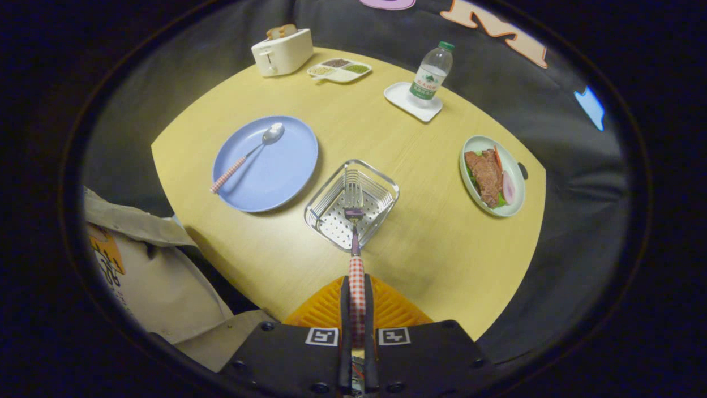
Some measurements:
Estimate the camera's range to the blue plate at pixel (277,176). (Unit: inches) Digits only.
12.0
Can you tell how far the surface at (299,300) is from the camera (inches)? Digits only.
10.0
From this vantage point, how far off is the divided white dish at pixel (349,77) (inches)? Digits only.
15.3
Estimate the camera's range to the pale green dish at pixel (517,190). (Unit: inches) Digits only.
12.4
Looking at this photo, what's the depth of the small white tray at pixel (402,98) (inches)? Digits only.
15.2
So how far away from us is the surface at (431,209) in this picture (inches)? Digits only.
12.1
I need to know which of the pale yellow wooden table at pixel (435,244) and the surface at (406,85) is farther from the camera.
surface at (406,85)
